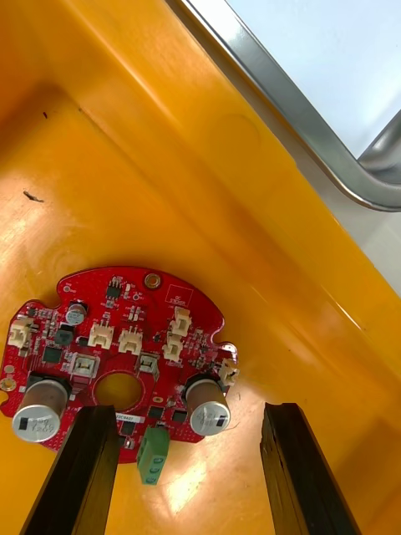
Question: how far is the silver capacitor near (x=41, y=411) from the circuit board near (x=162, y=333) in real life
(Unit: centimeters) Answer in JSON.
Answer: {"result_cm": 5.0}

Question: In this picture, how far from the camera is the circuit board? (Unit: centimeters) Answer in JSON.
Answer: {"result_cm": 12.9}

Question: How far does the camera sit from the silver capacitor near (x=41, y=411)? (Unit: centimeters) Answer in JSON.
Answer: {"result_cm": 11.3}

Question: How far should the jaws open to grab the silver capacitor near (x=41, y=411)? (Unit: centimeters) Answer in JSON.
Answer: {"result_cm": 1.5}

